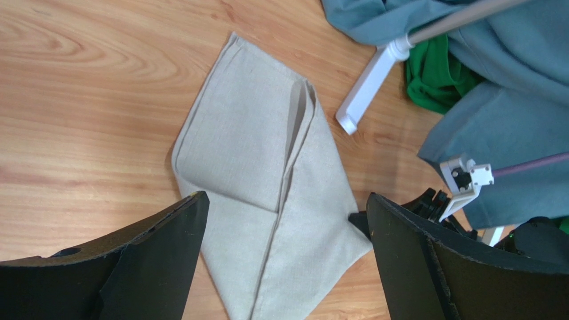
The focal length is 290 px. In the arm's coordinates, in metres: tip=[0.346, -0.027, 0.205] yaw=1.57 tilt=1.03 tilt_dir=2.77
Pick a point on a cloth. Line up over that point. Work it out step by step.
Cloth: pixel (441, 80)
Going straight down, the gripper lands at: (195, 186)
Gap right in the image ≈ 0.334 m
Gap up in the image ≈ 0.156 m
Image right, in the arm's axes = (cos(yaw), sin(yaw)) = (cos(1.57), sin(1.57)) = (0.001, 1.000)
Image up, in the arm's axes = (-sin(yaw), cos(yaw)) = (-1.000, 0.001)
Move = gap right · image right + gap up · image up = 0.334 · (0.001, 1.000) + 0.156 · (-1.000, 0.001) = (-0.156, 0.334) m
New position = tip + move = (0.346, -0.027) + (-0.156, 0.334) = (0.190, 0.307) m
Distance to move = √((-0.156)² + 0.334²) = 0.369 m
Lined up to begin with (within 0.02 m)? 0.369 ≥ 0.02, so no
